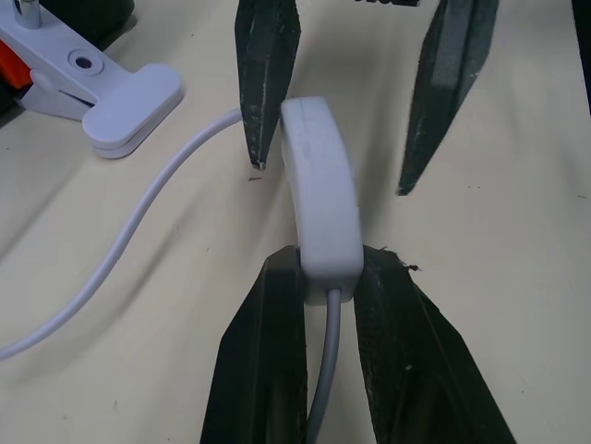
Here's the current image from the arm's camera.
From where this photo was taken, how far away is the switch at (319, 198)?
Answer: 8.4cm
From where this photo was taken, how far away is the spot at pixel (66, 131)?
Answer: 21.8cm
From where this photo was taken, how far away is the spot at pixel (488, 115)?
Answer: 20.4cm
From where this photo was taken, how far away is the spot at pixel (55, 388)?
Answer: 13.4cm
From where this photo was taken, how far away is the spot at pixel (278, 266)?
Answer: 8.0cm
